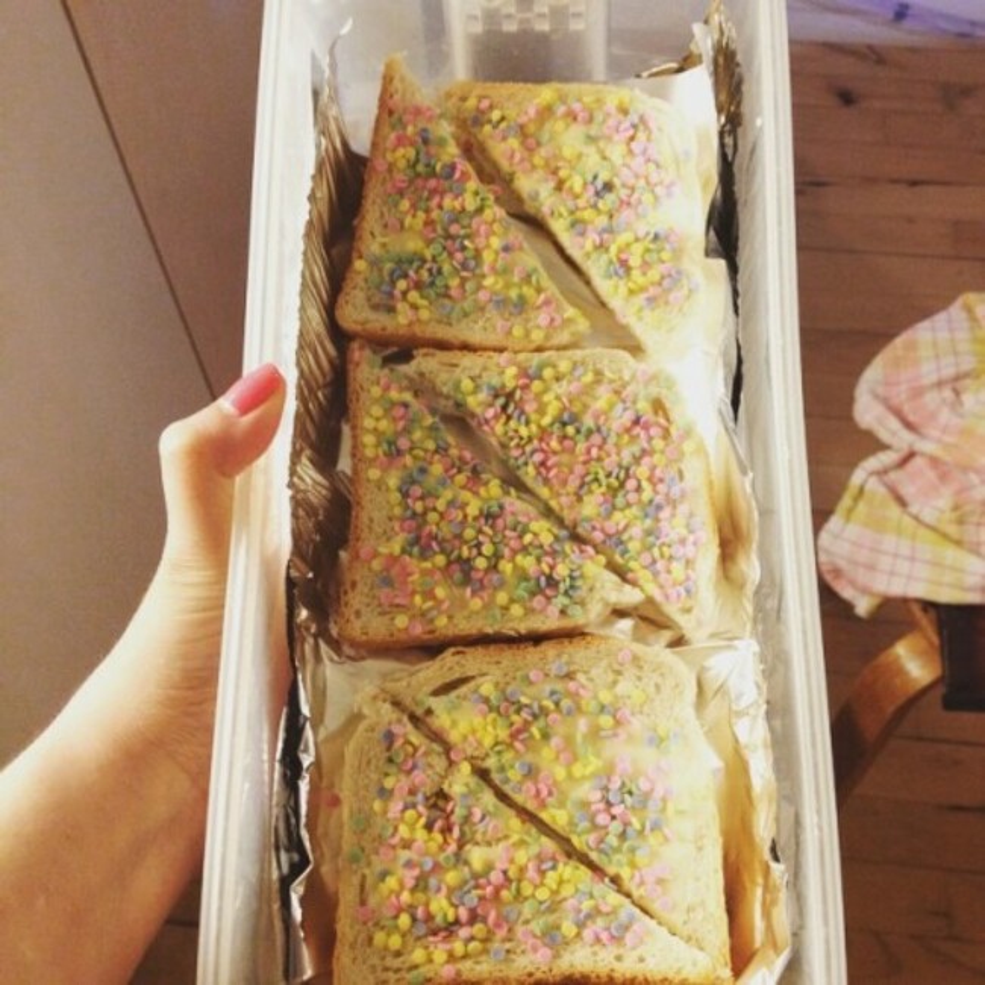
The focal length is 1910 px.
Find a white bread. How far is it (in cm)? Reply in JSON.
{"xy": [473, 884], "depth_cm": 56.6}
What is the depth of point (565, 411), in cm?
63.3
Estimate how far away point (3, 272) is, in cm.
60.9
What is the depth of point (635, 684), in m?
0.60
